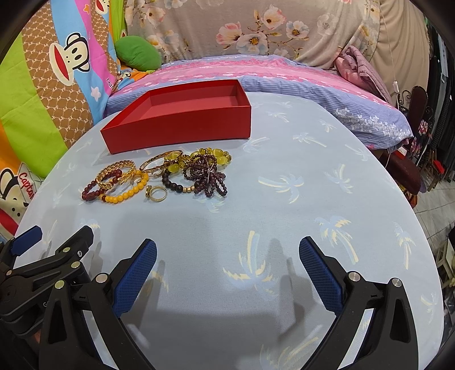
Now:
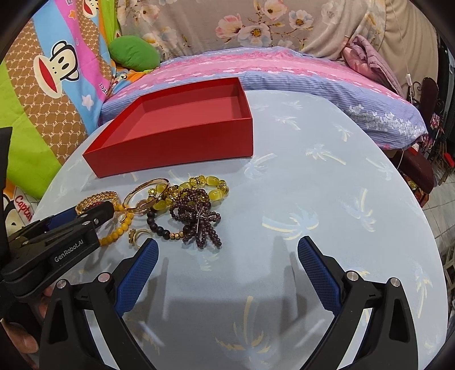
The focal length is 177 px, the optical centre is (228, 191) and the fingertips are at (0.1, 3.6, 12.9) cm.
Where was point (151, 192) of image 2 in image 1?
[166, 158]
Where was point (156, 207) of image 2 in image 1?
[171, 169]
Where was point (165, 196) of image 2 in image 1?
[179, 160]
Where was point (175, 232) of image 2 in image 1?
[187, 187]
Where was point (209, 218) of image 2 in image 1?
[216, 176]
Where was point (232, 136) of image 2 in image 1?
[233, 120]
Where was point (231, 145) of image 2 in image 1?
[232, 127]
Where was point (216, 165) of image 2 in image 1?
[219, 143]
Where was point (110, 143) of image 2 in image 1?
[128, 121]
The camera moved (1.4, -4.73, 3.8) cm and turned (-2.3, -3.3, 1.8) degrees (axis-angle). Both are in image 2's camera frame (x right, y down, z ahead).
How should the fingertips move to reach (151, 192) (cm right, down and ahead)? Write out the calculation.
Match in image 1: (166, 158)
Lens distortion: small
Without the rotation = (166, 158) rotated by (2.3, 3.3, -1.8) degrees = (176, 153)
Parallax in y = 153 − 192 = -39 px
Pixels from centre = 153 − 191 = -38 px
Depth = (focal length × move down − pixels from centre × move ahead) / parallax = (177 × (-4.73) − (-38) × 3.8) / (-39) = (-837.21 − (-144.4)) / (-39) = -692.81 / (-39) = 17.8 cm
Right of the camera ≈ -8.4 cm
Down from the camera ≈ 0.1 cm
From the fingertips = (right, down, depth) − fingertips = (-8.4, 0.1, 17.8) − (0.1, 3.6, 12.9) = (-8.5, -3.5, 4.9) cm
Would closing now pinch that exact spot? no
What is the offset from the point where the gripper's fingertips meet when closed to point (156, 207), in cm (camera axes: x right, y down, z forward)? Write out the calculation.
Match in image 1: (171, 169)
Lens distortion: small
Without the rotation = (171, 169) rotated by (2.3, 3.3, -1.8) degrees = (181, 164)
Parallax in y = 164 − 207 = -43 px
Pixels from centre = 164 − 191 = -27 px
Depth = (focal length × move down − pixels from centre × move ahead) / parallax = (177 × (-4.73) − (-27) × 3.8) / (-43) = (-837.21 − (-102.6)) / (-43) = -734.61 / (-43) = 17.1 cm
Right of the camera ≈ -7.4 cm
Down from the camera ≈ 1.7 cm
From the fingertips = (right, down, depth) − fingertips = (-7.4, 1.7, 17.1) − (0.1, 3.6, 12.9) = (-7.5, -1.9, 4.2) cm
Would closing now pinch that exact spot? no
